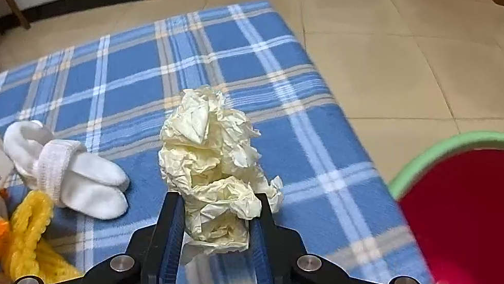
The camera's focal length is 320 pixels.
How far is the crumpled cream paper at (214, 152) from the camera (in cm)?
13.4
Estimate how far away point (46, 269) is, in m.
0.14
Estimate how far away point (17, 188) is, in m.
0.21
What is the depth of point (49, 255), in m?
0.15
